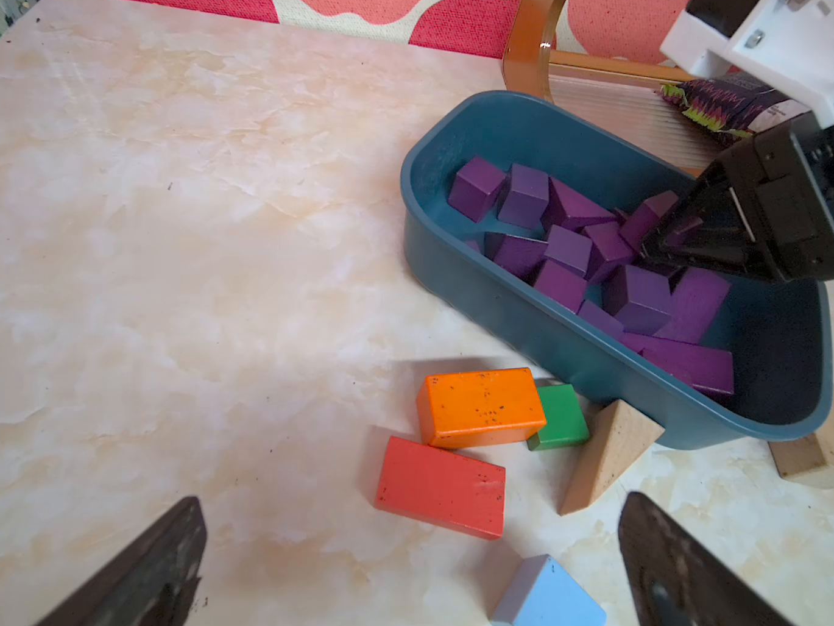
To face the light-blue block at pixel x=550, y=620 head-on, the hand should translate 2.2 inches right and 3.8 inches down.
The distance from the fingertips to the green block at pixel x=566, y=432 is 5.9 inches.
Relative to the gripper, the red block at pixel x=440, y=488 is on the right.
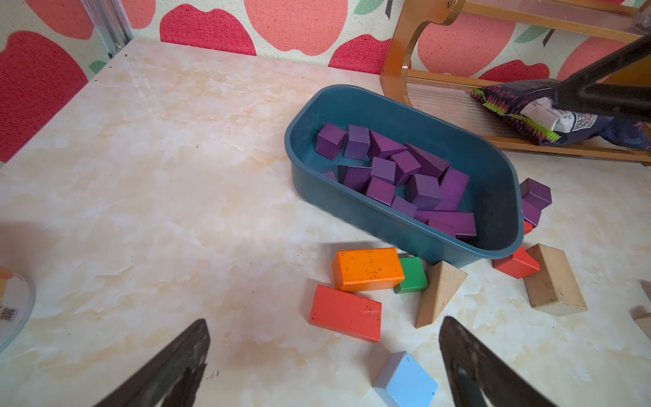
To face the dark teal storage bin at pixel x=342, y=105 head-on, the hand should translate 1.1 inches right and 2.1 inches up.
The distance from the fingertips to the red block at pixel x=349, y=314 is 4.4 inches.
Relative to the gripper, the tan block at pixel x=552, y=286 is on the right.
